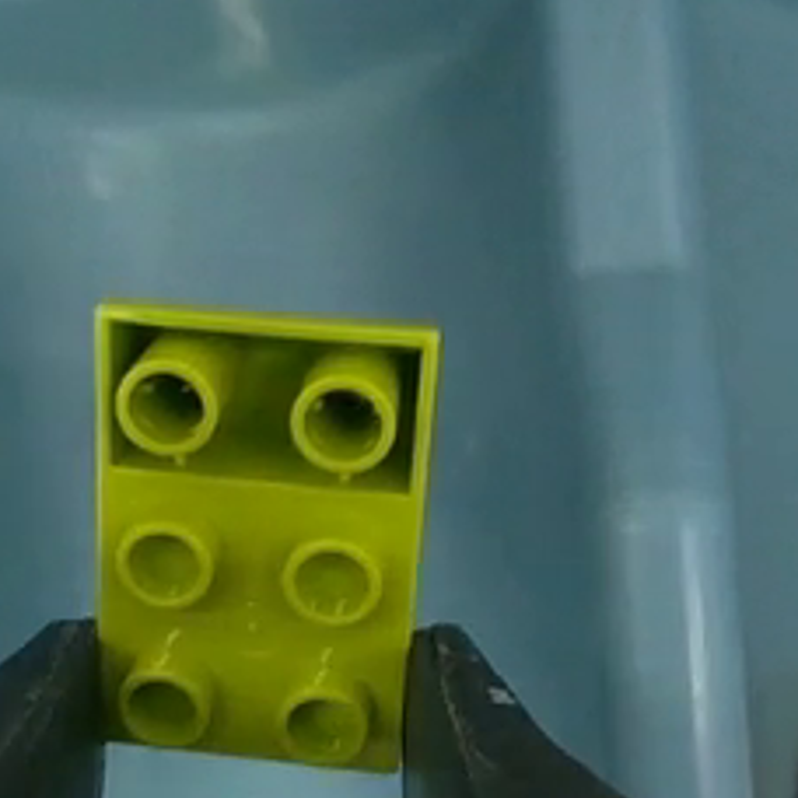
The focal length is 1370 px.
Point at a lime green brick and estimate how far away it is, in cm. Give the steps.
Position in the image: (260, 442)
Edge pixels: (101, 526), (419, 550)
Apparent size = sqrt((419 - 101)^2 + (550 - 526)^2) = 319 px
Actual size ≈ 3.1 cm
Distance = focal length * actual size / apparent size = 1370 * 3.1 / 319 = 13.3 cm
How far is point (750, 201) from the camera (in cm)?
20.1
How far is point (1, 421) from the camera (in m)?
0.220
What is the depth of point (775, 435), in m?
0.201
